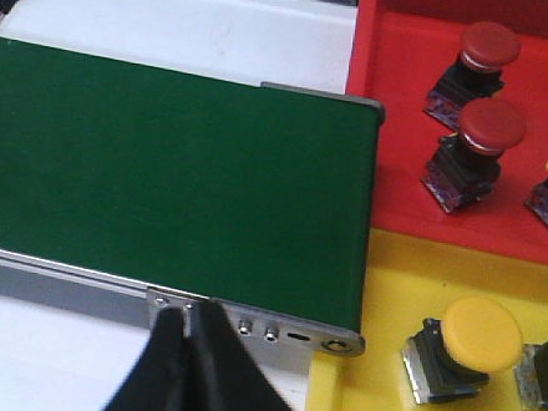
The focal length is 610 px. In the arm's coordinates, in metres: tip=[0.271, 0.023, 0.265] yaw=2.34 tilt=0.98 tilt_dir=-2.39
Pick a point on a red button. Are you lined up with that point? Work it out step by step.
Red button: at (491, 44)
Spot straight below the gripper: below the image
Error right in the image ≈ 0.196 m
Error up in the image ≈ 0.264 m
Image right, in the arm's axes = (cos(yaw), sin(yaw)) = (cos(2.34), sin(2.34)) = (-0.696, 0.718)
Image up, in the arm's axes = (-sin(yaw), cos(yaw)) = (-0.718, -0.696)
Move = error right × image right + error up × image up = 0.196 × (-0.696, 0.718) + 0.264 × (-0.718, -0.696) = (-0.326, -0.043) m
Goal = tip + move = (0.271, 0.023) + (-0.326, -0.043) = (-0.055, -0.020) m
Length of the move = √((-0.326)² + (-0.043)²) = 0.329 m
Lined up (within 0.02 m)? 0.329 ≥ 0.02, so no
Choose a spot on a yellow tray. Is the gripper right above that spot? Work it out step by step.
Yellow tray: at (363, 409)
Spot straight below the gripper: below the image
Error right in the image ≈ 0.096 m
Error up in the image ≈ 0.059 m
Image right, in the arm's axes = (cos(yaw), sin(yaw)) = (cos(2.34), sin(2.34)) = (-0.696, 0.718)
Image up, in the arm's axes = (-sin(yaw), cos(yaw)) = (-0.718, -0.696)
Move = error right × image right + error up × image up = 0.096 × (-0.696, 0.718) + 0.059 × (-0.718, -0.696) = (-0.109, 0.028) m
Goal = tip + move = (0.271, 0.023) + (-0.109, 0.028) = (0.162, 0.051) m
Length of the move = √((-0.109)² + 0.028²) = 0.113 m
Lined up (within 0.02 m)? 0.113 ≥ 0.02, so no
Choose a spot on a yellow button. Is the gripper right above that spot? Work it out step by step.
Yellow button: at (482, 336)
Spot straight below the gripper: below the image
Error right in the image ≈ 0.137 m
Error up in the image ≈ 0.070 m
Image right, in the arm's axes = (cos(yaw), sin(yaw)) = (cos(2.34), sin(2.34)) = (-0.696, 0.718)
Image up, in the arm's axes = (-sin(yaw), cos(yaw)) = (-0.718, -0.696)
Move = error right × image right + error up × image up = 0.137 × (-0.696, 0.718) + 0.070 × (-0.718, -0.696) = (-0.146, 0.050) m
Goal = tip + move = (0.271, 0.023) + (-0.146, 0.050) = (0.125, 0.073) m
Length of the move = √((-0.146)² + 0.050²) = 0.154 m
Lined up (within 0.02 m)? 0.154 ≥ 0.02, so no
